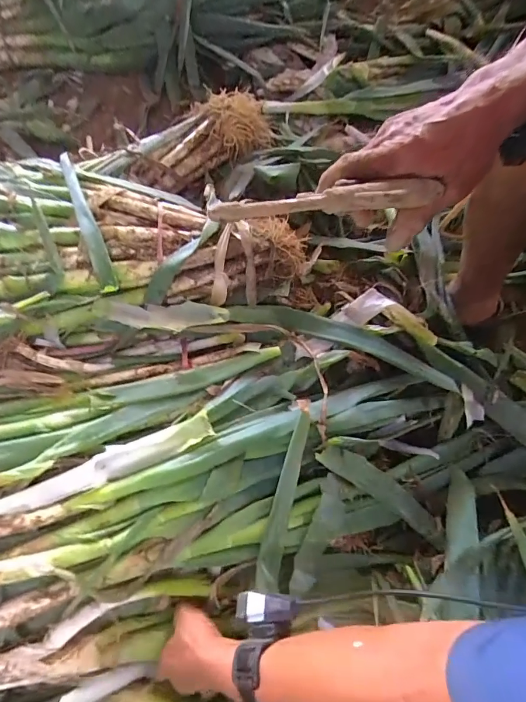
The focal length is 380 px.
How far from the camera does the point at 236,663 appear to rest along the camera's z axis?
1.256 feet

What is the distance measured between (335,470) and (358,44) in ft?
3.486

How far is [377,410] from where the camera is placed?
0.573 m

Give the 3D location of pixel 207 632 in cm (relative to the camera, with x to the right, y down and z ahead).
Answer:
(-6.7, 34.2, 46.1)

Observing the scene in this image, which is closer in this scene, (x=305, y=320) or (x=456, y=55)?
(x=305, y=320)

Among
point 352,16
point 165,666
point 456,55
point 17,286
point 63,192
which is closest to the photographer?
point 165,666

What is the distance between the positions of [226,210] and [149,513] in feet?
1.392

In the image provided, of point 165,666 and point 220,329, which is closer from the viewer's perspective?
point 165,666

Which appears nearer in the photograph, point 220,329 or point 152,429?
point 152,429

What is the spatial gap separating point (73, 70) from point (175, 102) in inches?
12.14

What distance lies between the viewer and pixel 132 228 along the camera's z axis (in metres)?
0.636

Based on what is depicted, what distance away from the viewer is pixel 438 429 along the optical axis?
2.091ft

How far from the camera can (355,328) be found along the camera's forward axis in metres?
0.627

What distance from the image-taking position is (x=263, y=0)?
0.965 m

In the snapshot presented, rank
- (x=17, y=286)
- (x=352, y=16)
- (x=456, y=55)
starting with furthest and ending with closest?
1. (x=352, y=16)
2. (x=456, y=55)
3. (x=17, y=286)

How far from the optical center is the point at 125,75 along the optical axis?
3.554 feet

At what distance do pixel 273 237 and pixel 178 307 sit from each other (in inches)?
7.81

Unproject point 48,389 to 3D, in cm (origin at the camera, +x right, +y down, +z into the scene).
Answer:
(-33.8, 6.0, 59.6)

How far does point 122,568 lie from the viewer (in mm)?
489

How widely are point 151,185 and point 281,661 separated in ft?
2.471

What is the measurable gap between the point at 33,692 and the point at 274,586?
35.0 cm

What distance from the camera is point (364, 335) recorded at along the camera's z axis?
62.1 cm

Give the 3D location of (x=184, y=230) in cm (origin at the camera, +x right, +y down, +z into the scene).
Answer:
(-13.4, -20.7, 65.2)
